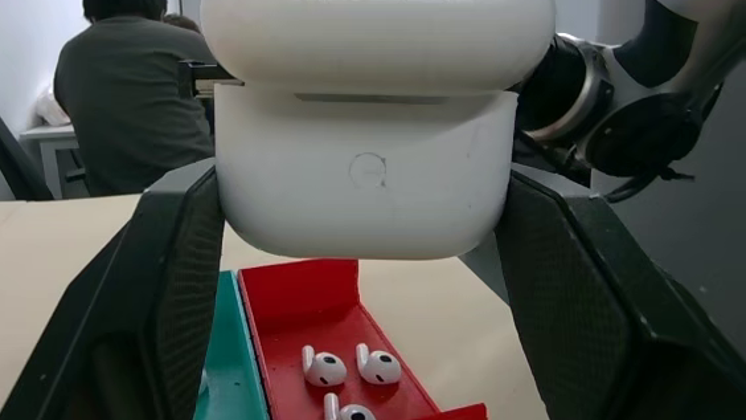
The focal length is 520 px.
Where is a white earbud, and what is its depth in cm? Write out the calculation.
Pixel: (380, 367)
Edges: (357, 359), (399, 375)
Size in the image = √((399 - 357)² + (375 - 359)²) = 45 px
Real size ≈ 2.5 cm
Depth = focal length × real size / size in the image = 520 × 2.5 / 45 = 28.9 cm
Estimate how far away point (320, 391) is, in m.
0.28
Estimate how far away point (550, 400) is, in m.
0.07
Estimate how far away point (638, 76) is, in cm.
31.3
